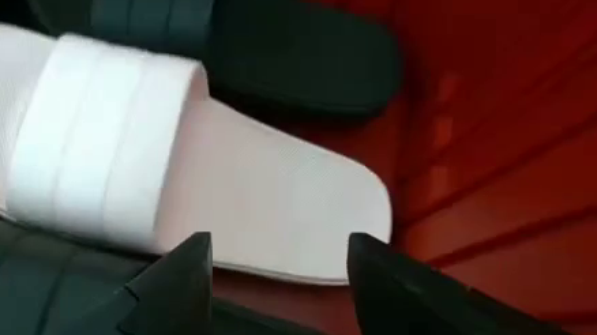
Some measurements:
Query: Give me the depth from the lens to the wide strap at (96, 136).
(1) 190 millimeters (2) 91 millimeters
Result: 1
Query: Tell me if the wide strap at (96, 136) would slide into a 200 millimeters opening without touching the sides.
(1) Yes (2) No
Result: 1
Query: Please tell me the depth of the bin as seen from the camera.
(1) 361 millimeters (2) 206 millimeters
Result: 2
